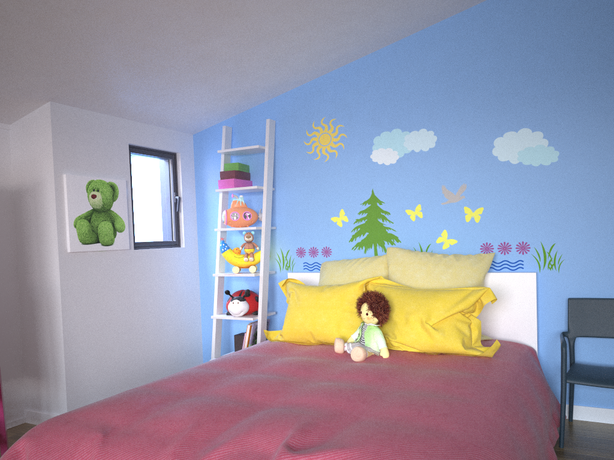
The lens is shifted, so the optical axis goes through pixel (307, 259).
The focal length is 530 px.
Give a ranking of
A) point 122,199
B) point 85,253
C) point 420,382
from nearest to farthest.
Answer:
point 420,382 < point 85,253 < point 122,199

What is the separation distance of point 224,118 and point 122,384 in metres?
1.95

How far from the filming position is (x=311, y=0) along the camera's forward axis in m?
2.55

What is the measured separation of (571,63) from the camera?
111 inches

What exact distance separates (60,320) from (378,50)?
248 cm

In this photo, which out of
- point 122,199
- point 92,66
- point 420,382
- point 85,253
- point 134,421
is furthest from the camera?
point 122,199

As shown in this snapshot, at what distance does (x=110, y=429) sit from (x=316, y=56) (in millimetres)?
2383

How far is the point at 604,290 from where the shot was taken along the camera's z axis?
2798 mm

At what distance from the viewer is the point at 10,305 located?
10.1 feet

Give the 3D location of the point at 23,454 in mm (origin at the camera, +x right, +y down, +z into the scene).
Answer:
(-934, 644, 1746)

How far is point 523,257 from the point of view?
297 centimetres

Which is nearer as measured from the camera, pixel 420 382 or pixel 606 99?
pixel 420 382

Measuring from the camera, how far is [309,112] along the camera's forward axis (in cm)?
354

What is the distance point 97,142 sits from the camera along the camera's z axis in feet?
10.5

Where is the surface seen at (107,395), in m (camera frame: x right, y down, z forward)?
(-1.22, 0.84, 3.25)

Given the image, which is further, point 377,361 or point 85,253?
point 85,253

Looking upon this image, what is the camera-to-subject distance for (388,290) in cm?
272

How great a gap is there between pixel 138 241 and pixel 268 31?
1.64 metres

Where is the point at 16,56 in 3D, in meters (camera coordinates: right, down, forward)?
(-1.33, -0.93, 2.42)

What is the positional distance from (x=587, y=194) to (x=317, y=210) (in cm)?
160

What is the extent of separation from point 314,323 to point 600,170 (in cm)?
170

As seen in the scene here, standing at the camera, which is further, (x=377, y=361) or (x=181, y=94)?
(x=181, y=94)

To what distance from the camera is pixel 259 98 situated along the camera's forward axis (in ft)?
11.8
